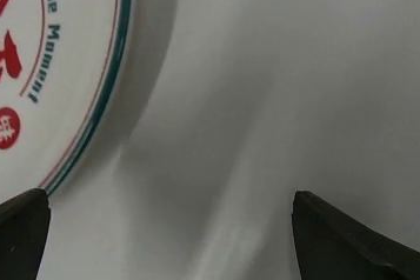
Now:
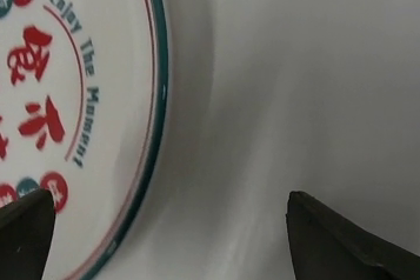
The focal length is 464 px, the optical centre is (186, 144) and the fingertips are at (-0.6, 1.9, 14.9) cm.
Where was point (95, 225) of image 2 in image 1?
[45, 157]
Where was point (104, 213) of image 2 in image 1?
[53, 145]
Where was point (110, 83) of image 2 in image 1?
[72, 20]
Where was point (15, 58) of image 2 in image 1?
out of view
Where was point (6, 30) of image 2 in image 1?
out of view
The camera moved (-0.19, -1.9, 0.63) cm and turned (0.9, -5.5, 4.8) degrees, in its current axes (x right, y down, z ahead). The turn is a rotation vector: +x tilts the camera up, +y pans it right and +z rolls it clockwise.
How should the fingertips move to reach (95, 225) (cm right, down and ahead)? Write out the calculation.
In image 1: (45, 157)
Lens distortion: small
With the camera's turn undone = (45, 157) rotated by (-0.9, 5.5, -4.8) degrees = (94, 174)
Parallax in y = 174 − 225 = -51 px
Pixels from centre = 174 − 144 = 30 px
Depth = (focal length × move down − pixels from centre × move ahead) ÷ parallax = (464 × (-1.9) − 30 × 0.63) ÷ (-51) = (-881.6 − 18.9) ÷ (-51) = -900.5 ÷ (-51) = 17.7 cm
Right of the camera = (x − centre x) × depth ÷ focal length = (95 − 186) × 17.7 ÷ 464 = -3.5 cm
Down from the camera = (y − centre y) × depth ÷ focal length = (225 − 144) × 17.7 ÷ 464 = 3.1 cm
Offset = (right, down, depth) − fingertips = (-3.5, 3.1, 17.7) − (-0.6, 1.9, 14.9) = (-2.9, 1.2, 2.8) cm
Between the fingers? no
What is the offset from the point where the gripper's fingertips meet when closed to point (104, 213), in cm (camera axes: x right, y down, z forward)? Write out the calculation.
In image 1: (53, 145)
Lens distortion: small
With the camera's turn undone = (53, 145) rotated by (-0.9, 5.5, -4.8) degrees = (101, 161)
Parallax in y = 161 − 213 = -52 px
Pixels from centre = 161 − 144 = 17 px
Depth = (focal length × move down − pixels from centre × move ahead) ÷ parallax = (464 × (-1.9) − 17 × 0.63) ÷ (-52) = (-881.6 − 10.71) ÷ (-52) = -892.31 ÷ (-52) = 17.2 cm
Right of the camera = (x − centre x) × depth ÷ focal length = (104 − 186) × 17.2 ÷ 464 = -3.0 cm
Down from the camera = (y − centre y) × depth ÷ focal length = (213 − 144) × 17.2 ÷ 464 = 2.6 cm
Offset = (right, down, depth) − fingertips = (-3.0, 2.6, 17.2) − (-0.6, 1.9, 14.9) = (-2.4, 0.7, 2.3) cm
Between the fingers? no
